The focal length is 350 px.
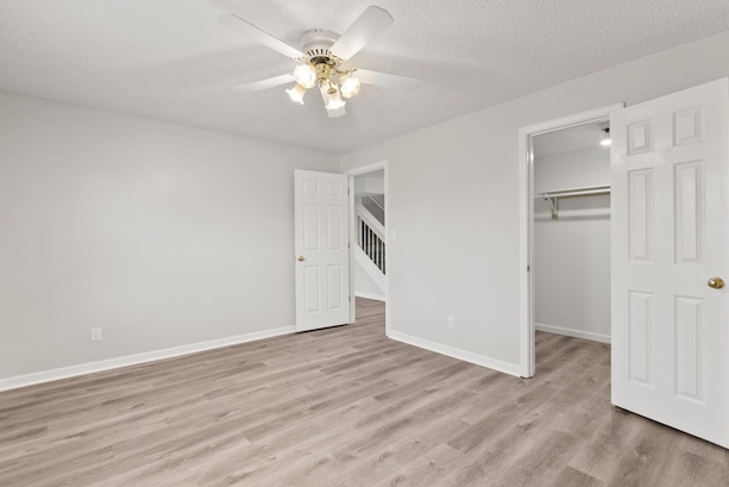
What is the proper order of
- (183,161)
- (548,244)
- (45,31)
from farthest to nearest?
(548,244) → (183,161) → (45,31)

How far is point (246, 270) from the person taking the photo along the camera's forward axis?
13.9ft

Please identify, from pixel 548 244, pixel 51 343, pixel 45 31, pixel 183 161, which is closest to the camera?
pixel 45 31

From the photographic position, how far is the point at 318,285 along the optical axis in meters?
4.69

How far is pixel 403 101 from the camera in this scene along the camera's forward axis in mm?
3149

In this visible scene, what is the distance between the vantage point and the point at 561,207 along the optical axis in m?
4.49

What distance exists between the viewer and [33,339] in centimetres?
301

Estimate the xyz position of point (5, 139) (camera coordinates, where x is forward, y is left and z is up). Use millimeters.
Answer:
(2905, 2999, 864)

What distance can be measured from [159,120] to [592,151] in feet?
16.2

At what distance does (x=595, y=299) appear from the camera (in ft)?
13.6

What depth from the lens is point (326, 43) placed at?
6.84 ft

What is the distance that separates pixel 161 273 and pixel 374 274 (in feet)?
14.4

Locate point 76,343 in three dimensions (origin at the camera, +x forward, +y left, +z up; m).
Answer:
(3.19, 2.64, -0.92)

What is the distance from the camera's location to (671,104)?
2131mm

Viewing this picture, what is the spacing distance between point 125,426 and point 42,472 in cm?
47

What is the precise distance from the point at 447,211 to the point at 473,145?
0.70m

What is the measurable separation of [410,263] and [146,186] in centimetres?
296

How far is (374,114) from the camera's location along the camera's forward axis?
11.4 ft

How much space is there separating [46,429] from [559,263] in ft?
17.1

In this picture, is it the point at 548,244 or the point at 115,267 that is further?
the point at 548,244

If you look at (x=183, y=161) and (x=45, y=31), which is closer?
(x=45, y=31)

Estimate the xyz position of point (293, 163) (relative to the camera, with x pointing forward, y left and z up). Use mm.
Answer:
(4611, 949, 1061)

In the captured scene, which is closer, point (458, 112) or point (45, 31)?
point (45, 31)
